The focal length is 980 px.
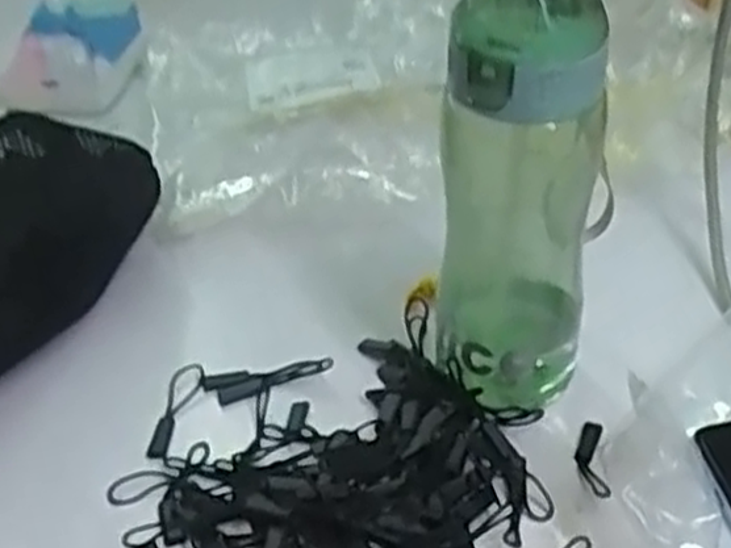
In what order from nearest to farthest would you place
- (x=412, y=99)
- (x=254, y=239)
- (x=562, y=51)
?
(x=562, y=51)
(x=254, y=239)
(x=412, y=99)

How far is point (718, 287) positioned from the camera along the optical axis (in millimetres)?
540

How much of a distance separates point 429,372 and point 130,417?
0.487 ft

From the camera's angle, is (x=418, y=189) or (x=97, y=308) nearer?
(x=97, y=308)

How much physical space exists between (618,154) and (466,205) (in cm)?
20.8

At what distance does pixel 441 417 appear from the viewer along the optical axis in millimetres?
469

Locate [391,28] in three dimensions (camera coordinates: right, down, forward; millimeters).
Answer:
(21, -201, 802)

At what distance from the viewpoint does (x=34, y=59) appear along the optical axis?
73.3cm

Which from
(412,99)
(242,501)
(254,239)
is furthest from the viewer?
(412,99)

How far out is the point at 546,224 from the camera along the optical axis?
485mm

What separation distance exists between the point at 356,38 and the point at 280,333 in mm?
302

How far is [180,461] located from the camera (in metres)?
0.468

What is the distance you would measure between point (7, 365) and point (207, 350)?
133mm

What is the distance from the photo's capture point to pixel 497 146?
1.438ft

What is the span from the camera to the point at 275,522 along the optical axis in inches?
16.56

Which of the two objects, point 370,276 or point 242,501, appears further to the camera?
point 370,276

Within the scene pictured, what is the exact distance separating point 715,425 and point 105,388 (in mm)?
301

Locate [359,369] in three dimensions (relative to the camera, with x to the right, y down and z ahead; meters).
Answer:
(-0.003, 0.050, 0.507)

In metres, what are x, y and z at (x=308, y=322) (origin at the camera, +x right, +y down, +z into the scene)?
(-0.037, 0.031, 0.632)

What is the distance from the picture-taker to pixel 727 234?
566 millimetres

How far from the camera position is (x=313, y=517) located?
42.7 cm

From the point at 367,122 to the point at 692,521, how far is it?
0.383m

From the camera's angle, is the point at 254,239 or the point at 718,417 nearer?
the point at 718,417
